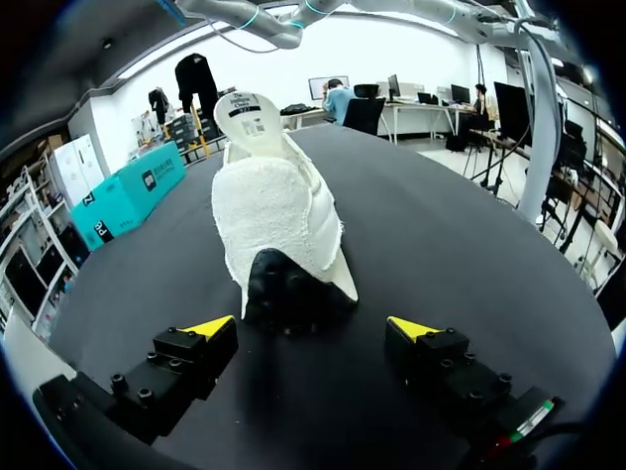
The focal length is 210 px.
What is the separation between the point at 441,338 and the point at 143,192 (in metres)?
0.64

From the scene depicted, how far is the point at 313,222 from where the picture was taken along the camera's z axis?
0.357 ft

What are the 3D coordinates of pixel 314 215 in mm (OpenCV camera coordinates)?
(1, -10, 110)

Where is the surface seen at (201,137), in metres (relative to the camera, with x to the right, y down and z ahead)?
(-1.239, -1.099, 1.916)

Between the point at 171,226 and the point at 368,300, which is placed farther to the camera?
the point at 171,226

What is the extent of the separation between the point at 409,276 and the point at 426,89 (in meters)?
4.33

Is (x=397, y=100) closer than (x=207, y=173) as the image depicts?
No

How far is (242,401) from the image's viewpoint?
0.10 meters

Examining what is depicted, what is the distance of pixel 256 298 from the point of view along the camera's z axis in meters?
0.11

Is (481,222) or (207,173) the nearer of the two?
(481,222)

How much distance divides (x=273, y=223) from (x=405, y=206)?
0.662ft

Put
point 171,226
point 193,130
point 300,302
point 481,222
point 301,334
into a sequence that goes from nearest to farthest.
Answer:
point 300,302
point 301,334
point 481,222
point 171,226
point 193,130

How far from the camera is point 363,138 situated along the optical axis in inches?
22.54

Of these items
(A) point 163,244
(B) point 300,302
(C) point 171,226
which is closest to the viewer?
(B) point 300,302

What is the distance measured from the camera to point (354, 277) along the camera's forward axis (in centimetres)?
17.5

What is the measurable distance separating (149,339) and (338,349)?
0.615 ft

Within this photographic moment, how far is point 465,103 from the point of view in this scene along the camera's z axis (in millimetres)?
2744

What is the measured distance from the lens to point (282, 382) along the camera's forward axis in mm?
112

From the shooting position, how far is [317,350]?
5.06 inches

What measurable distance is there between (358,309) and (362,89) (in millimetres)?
2156

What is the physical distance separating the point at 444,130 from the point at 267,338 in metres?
4.70

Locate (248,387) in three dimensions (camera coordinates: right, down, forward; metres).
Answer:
(-0.045, 0.104, 0.111)

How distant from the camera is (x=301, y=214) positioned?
0.10m
